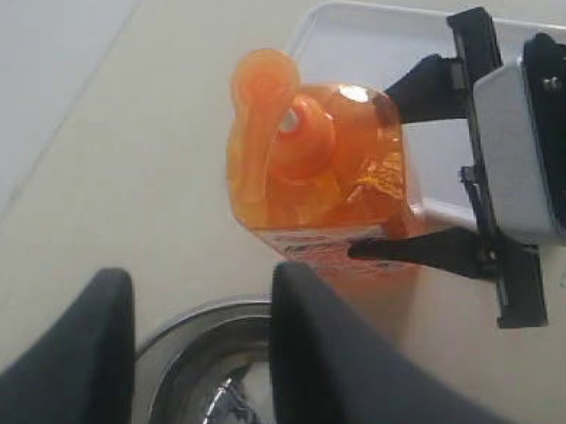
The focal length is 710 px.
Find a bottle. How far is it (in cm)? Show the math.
Pixel: (316, 172)
Edges: (227, 164), (406, 164)
Span in pixels = 406 - 227 = 179 px
Actual span ~ 9.0 cm
Distance from the camera = focal length * actual span / span in pixels = 710 * 9.0 / 179 = 35.7 cm
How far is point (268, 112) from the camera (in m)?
0.334
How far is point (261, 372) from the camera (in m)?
0.435
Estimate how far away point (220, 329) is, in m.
0.437
